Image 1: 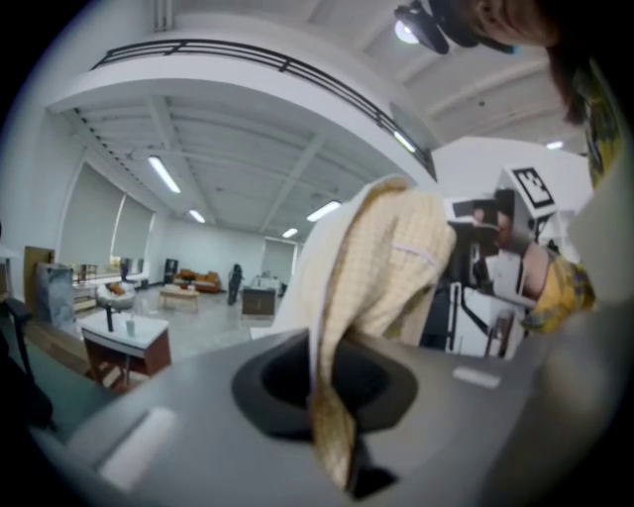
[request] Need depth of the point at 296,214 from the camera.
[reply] 4.21 m
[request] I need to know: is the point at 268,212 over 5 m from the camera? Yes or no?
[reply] no
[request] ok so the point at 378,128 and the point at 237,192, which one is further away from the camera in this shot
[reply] the point at 237,192
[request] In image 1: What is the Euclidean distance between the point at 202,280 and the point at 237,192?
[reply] 3.79 m
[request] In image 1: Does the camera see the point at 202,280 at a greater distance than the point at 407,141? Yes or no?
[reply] yes
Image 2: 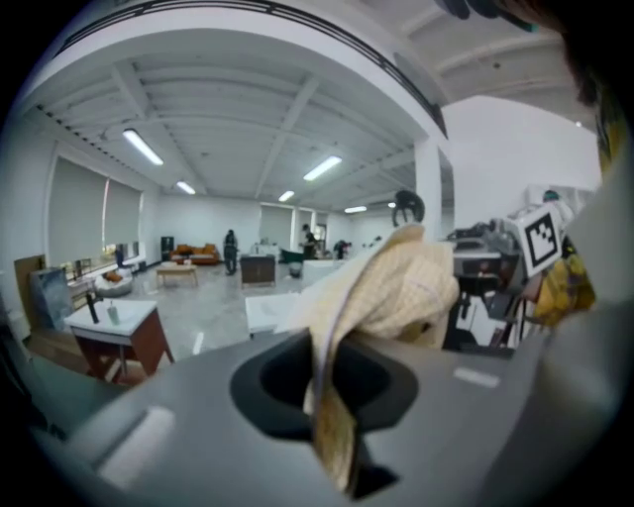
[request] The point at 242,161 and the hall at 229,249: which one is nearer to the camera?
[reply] the point at 242,161
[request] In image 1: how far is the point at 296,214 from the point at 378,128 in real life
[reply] 3.12 m
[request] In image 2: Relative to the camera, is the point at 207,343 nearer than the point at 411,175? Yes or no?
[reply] yes
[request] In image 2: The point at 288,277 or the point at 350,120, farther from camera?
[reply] the point at 288,277
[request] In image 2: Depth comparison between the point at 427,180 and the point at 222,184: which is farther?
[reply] the point at 222,184
